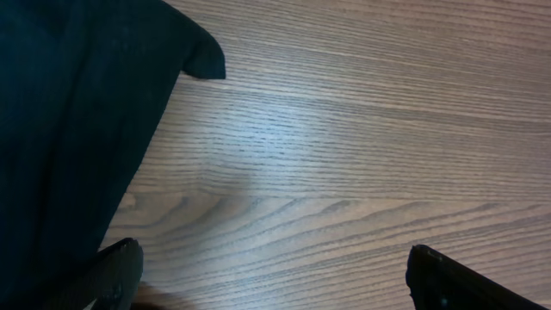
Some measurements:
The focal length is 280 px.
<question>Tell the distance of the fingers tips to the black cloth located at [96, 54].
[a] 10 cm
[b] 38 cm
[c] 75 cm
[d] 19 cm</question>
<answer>[d]</answer>
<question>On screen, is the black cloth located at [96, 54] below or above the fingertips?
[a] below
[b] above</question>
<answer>[b]</answer>
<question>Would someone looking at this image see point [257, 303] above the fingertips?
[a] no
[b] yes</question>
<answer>[a]</answer>
